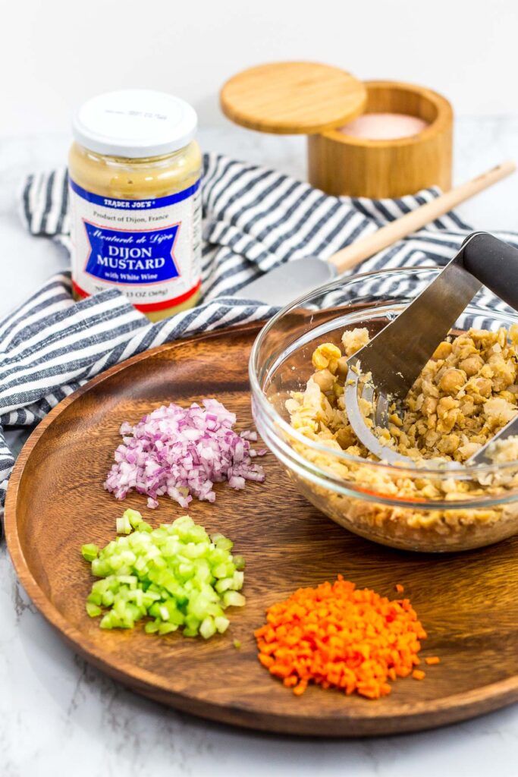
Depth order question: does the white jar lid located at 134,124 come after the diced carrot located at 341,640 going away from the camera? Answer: yes
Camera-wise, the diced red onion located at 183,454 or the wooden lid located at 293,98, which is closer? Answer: diced red onion
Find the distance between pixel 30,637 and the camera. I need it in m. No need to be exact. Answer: 0.74
